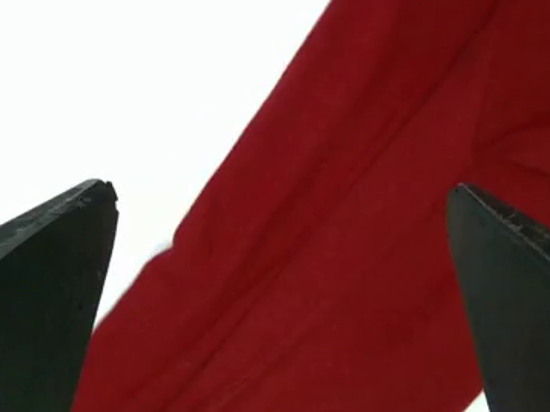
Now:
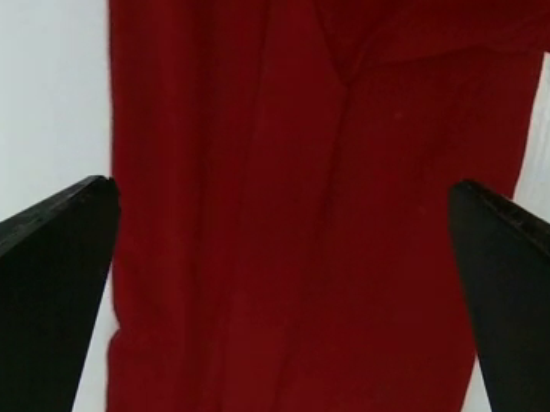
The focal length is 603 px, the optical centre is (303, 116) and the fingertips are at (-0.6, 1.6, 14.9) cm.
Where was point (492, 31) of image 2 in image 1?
out of view
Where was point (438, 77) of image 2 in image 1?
[544, 191]
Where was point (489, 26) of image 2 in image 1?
out of view
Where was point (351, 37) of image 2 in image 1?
[496, 126]
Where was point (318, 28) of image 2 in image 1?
[476, 107]
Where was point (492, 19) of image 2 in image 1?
out of view
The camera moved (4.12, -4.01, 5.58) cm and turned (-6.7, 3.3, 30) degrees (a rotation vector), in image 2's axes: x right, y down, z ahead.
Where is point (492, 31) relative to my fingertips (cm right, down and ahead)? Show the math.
Same point in image 1: out of view, so can't triangulate
Depth ~ 21.6 cm
Right of the camera = (x - centre x) * depth / focal length = (492 - 303) * 21.6 / 603 = 6.8 cm
Down from the camera = (y - centre y) * depth / focal length = (31 - 116) * 21.6 / 603 = -3.0 cm
From the fingertips = (right, down, depth) - fingertips = (6.8, -3.0, 21.6) - (-0.6, 1.6, 14.9) = (7.4, -4.6, 6.7) cm
Between the fingers? no
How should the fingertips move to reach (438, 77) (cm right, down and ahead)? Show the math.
Same point in image 1: (544, 191)
Lens distortion: small
Without the rotation = (544, 191) rotated by (6.7, -3.3, -30) degrees = (494, 3)
Disparity in y = 3 - 77 = -74 px
Pixels from centre = 3 - 116 = -113 px
Depth = (focal length * move down - pixels from centre * move ahead) / disparity = (603 * (-4.01) - (-113) * 5.58) / (-74) = (-2418.03 - (-630.54)) / (-74) = -1787.49 / (-74) = 24.2 cm
Right of the camera = (x - centre x) * depth / focal length = (438 - 303) * 24.2 / 603 = 5.4 cm
Down from the camera = (y - centre y) * depth / focal length = (77 - 116) * 24.2 / 603 = -1.6 cm
From the fingertips = (right, down, depth) - fingertips = (5.4, -1.6, 24.2) - (-0.6, 1.6, 14.9) = (6.0, -3.2, 9.3) cm
Between the fingers? no
